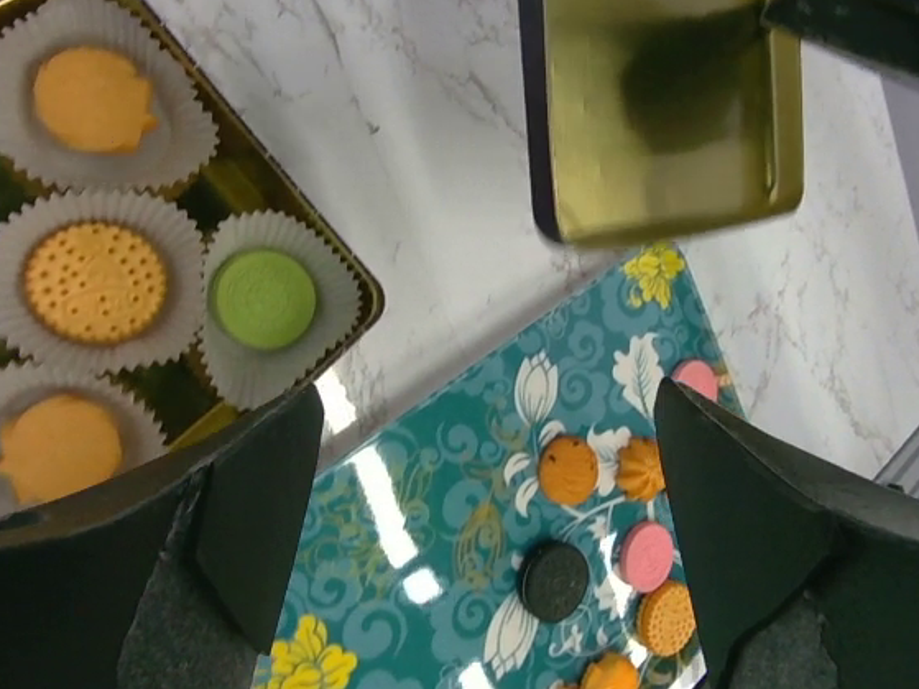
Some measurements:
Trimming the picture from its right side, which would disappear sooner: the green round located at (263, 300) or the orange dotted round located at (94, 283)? the green round
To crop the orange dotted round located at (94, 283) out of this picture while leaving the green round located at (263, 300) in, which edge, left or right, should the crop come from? left
